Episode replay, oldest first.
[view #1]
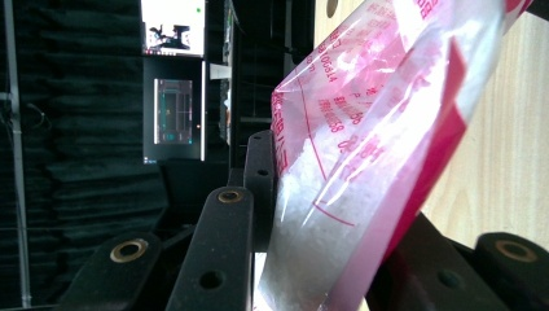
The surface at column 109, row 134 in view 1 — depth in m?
2.47
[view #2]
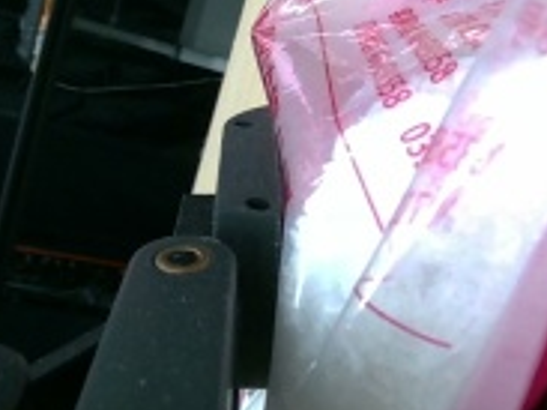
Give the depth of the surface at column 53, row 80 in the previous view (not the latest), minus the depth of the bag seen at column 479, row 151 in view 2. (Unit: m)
2.29
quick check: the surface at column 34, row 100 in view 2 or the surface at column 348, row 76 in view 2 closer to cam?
surface at column 348, row 76 in view 2
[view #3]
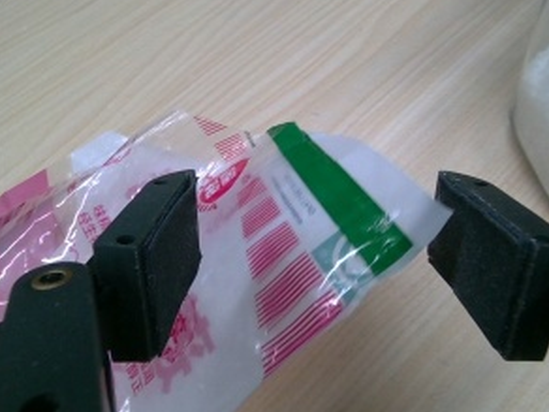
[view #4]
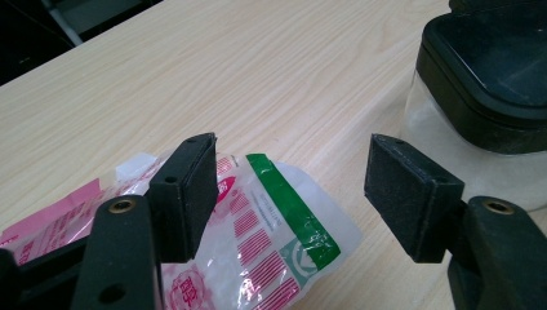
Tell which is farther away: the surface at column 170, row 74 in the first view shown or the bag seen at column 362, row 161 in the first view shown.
surface at column 170, row 74 in the first view shown
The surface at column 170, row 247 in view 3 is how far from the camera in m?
0.08
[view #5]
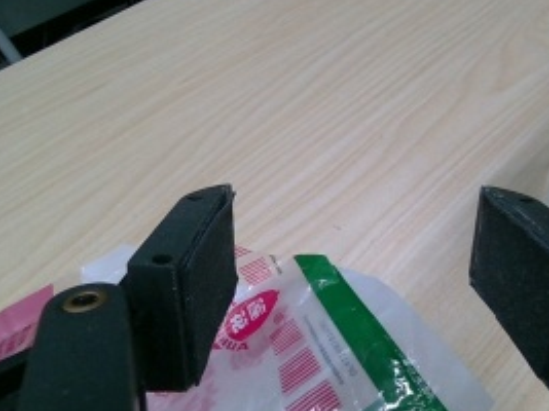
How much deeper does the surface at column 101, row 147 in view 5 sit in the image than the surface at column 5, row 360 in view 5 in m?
0.24
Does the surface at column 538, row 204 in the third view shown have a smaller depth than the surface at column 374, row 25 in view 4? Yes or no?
Yes
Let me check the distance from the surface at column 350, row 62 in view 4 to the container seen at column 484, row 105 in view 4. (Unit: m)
0.18
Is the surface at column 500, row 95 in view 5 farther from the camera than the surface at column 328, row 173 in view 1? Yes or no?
Yes
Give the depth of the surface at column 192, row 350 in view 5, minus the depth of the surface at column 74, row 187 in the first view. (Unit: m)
-2.39
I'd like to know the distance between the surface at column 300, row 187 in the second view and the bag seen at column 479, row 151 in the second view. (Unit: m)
0.03
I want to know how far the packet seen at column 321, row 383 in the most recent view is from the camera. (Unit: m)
0.12
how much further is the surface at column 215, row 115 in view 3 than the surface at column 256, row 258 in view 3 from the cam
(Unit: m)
0.11
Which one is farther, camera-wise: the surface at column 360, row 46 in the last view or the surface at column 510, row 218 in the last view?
surface at column 360, row 46 in the last view
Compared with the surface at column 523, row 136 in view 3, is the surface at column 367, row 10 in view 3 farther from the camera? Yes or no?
Yes
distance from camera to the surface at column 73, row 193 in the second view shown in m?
1.81
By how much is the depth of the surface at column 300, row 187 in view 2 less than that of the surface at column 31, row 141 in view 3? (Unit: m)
0.16
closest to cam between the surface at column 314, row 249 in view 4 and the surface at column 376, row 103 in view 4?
surface at column 314, row 249 in view 4
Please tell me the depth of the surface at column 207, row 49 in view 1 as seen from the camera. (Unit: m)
1.80
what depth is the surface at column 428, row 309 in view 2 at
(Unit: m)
0.06
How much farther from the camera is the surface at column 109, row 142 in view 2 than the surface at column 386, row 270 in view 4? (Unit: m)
1.65
